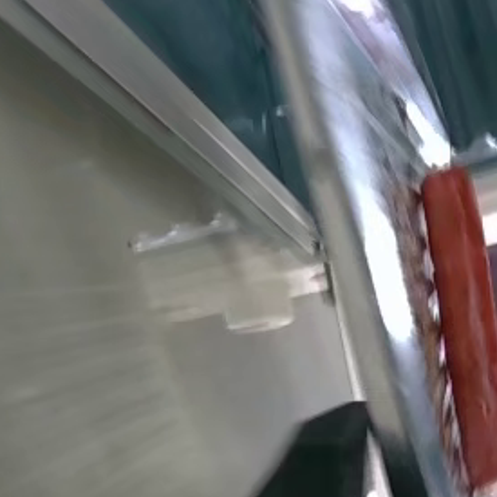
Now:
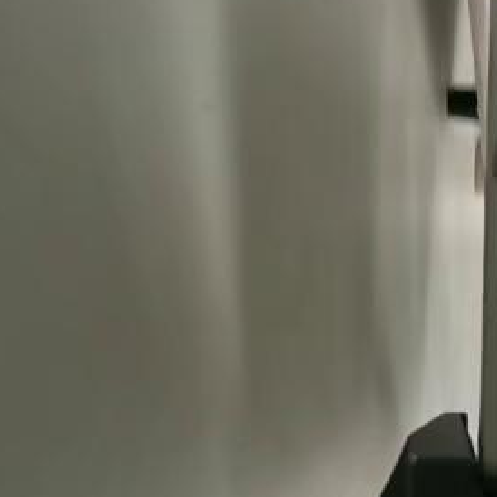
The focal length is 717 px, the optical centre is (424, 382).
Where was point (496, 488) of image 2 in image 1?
on the gripper
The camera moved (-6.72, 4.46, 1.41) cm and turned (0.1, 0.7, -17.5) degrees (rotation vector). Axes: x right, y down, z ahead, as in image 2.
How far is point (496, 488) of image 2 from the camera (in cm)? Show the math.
Same point in image 1: it moves with the camera, so can't triangulate
Estimated depth ~ 7.1 cm
